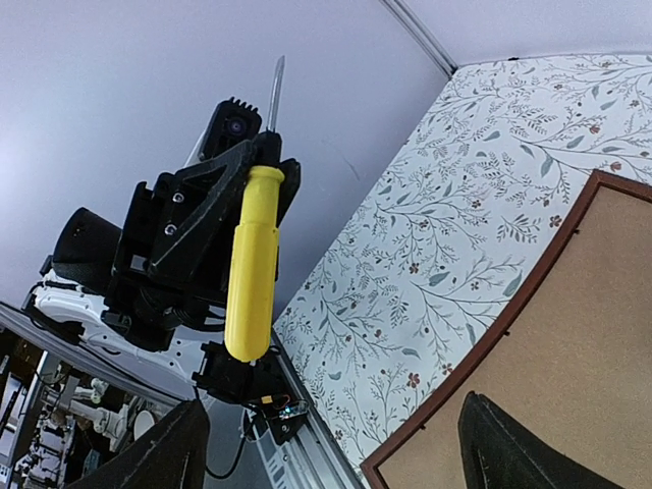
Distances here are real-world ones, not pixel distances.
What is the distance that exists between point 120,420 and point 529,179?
57.44 inches

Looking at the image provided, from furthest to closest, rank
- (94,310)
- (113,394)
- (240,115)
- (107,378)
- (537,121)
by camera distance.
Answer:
(113,394), (107,378), (537,121), (94,310), (240,115)

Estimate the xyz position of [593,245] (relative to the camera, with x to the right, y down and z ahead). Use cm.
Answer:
(27.1, 0.2, 28.3)

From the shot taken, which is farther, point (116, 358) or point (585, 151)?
point (116, 358)

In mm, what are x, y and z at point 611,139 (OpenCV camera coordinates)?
(353, -129, 318)

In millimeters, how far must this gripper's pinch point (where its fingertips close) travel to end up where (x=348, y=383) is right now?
387

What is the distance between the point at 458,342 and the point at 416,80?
618 mm

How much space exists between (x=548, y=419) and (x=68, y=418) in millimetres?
3794

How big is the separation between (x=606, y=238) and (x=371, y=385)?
1.083 feet

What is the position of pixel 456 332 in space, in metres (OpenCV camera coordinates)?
(0.149, 0.103, 0.373)

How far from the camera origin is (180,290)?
19.0 cm

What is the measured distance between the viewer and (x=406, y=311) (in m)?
0.45

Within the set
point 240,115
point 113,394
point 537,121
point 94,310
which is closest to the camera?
point 240,115

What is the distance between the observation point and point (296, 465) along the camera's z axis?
42.7 cm

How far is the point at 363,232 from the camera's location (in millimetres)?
624

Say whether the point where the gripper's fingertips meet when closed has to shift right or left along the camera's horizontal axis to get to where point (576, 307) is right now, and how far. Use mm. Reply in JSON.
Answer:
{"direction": "right", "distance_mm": 236}

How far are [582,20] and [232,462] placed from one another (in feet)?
3.15

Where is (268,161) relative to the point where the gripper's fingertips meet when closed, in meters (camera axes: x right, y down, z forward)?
(-0.027, -0.088, 0.054)

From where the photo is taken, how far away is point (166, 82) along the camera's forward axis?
21.11 inches

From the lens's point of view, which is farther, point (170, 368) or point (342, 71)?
point (342, 71)

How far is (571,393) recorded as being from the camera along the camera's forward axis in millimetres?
232

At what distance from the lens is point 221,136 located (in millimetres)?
227

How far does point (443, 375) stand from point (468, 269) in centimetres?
13.4

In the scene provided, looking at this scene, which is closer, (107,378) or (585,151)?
(585,151)

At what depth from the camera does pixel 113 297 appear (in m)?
0.23

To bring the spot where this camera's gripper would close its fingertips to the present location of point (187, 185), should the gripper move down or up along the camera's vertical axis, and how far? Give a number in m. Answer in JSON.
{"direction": "up", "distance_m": 0.084}

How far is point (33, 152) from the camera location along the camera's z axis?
1.520 feet
